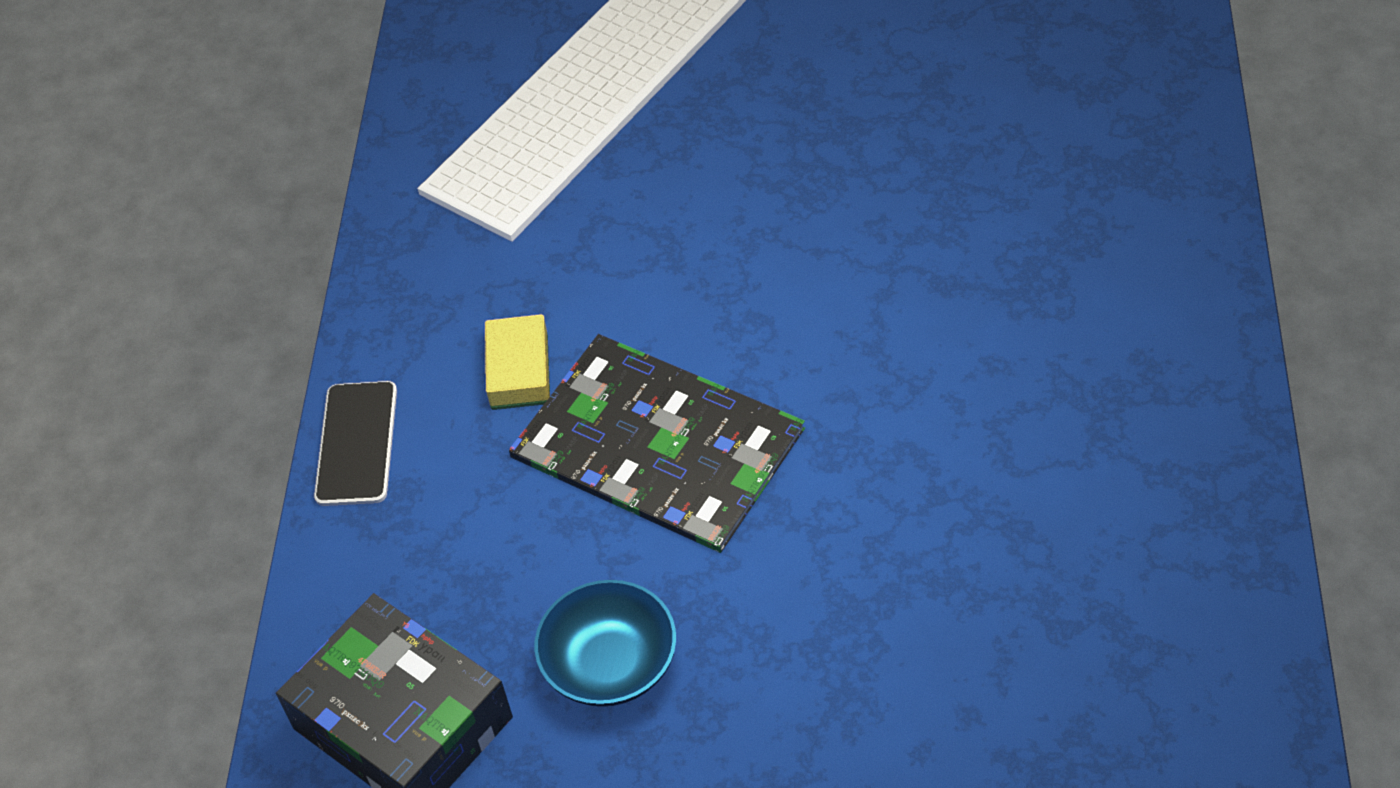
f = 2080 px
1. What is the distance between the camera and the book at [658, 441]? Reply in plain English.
The book at [658, 441] appears at a camera distance of 202 cm.
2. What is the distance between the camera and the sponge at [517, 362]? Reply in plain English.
The sponge at [517, 362] appears at a camera distance of 207 cm.
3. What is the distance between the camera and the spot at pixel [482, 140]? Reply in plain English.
The spot at pixel [482, 140] appears at a camera distance of 228 cm.
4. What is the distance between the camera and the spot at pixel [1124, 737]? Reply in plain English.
The spot at pixel [1124, 737] appears at a camera distance of 180 cm.
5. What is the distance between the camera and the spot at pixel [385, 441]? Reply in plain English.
The spot at pixel [385, 441] appears at a camera distance of 205 cm.
